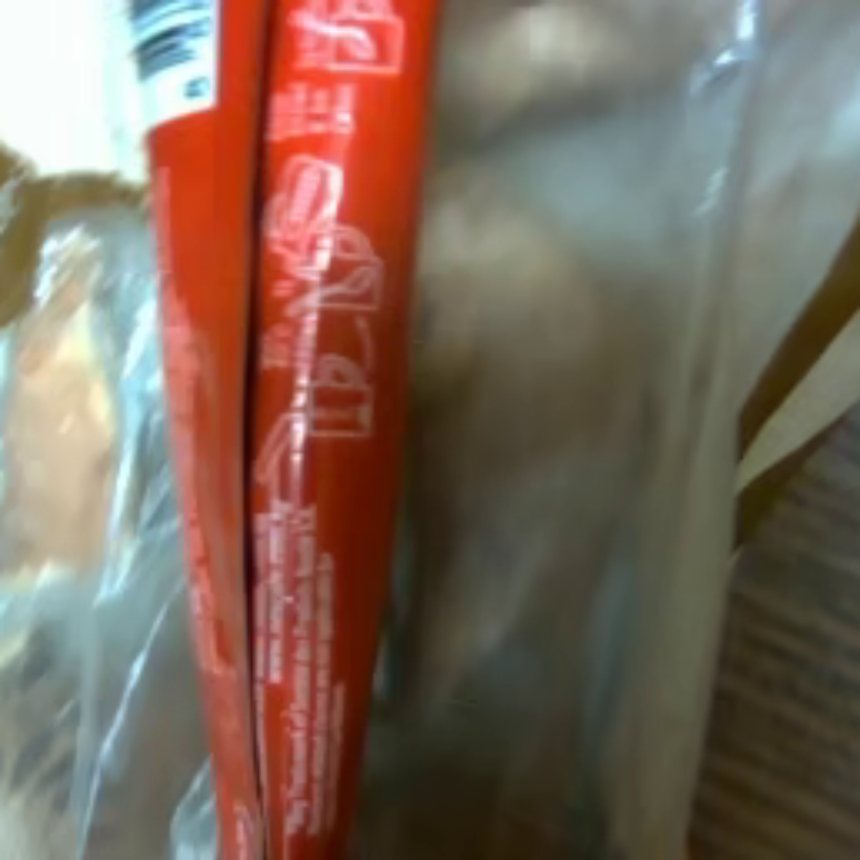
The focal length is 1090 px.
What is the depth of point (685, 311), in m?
0.107
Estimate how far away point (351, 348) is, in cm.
8.3
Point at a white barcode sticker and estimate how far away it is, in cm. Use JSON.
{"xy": [195, 41], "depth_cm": 8.5}
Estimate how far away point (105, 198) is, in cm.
12.1
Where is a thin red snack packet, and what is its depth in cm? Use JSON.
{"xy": [358, 1], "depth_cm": 8.2}
